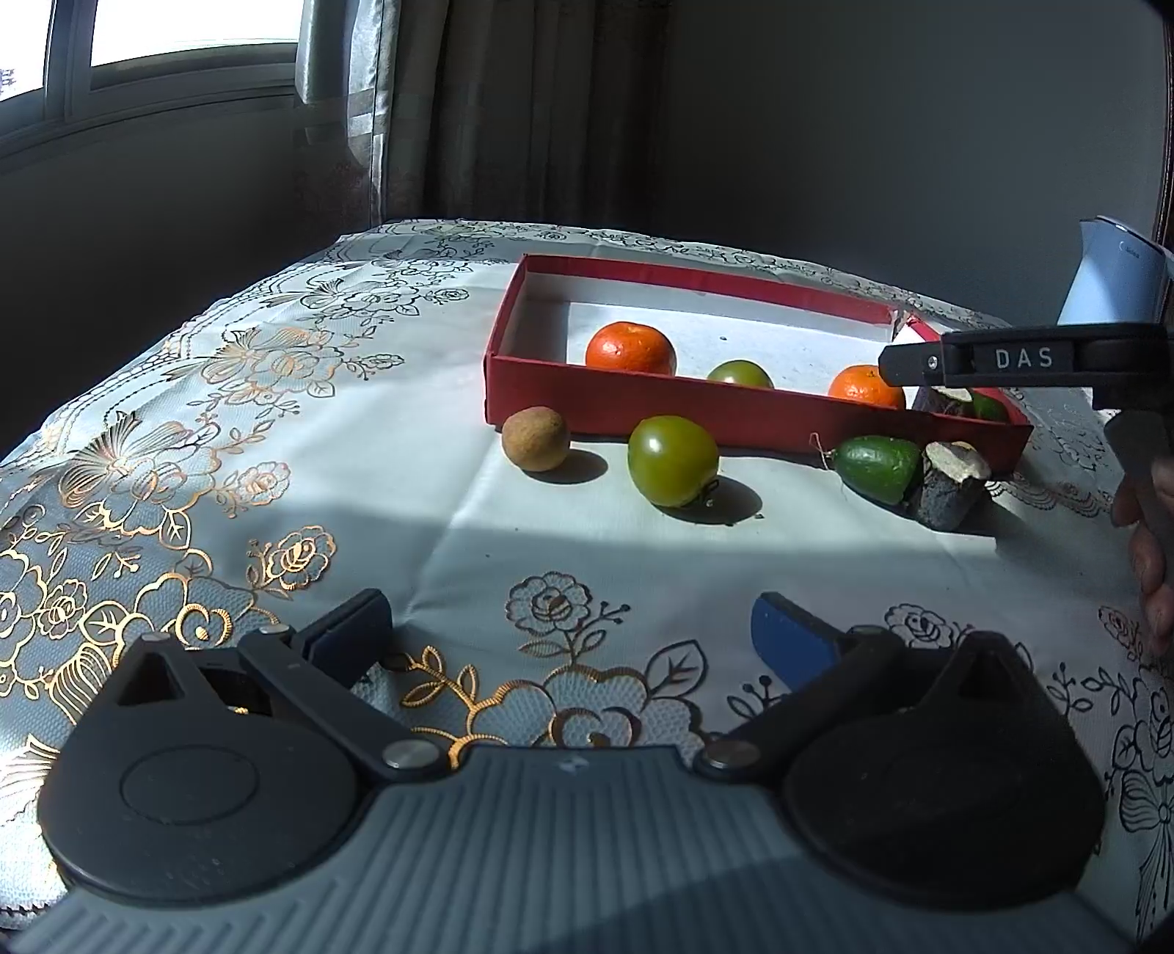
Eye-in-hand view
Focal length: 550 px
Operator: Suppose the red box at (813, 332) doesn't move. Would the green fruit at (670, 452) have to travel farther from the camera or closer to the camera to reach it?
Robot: farther
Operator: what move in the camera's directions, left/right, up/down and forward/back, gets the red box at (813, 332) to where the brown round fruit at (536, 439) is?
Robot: 0.200 m left, 0.093 m down and 0.178 m back
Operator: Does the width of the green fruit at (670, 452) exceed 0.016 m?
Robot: yes
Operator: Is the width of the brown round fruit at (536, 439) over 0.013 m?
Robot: yes
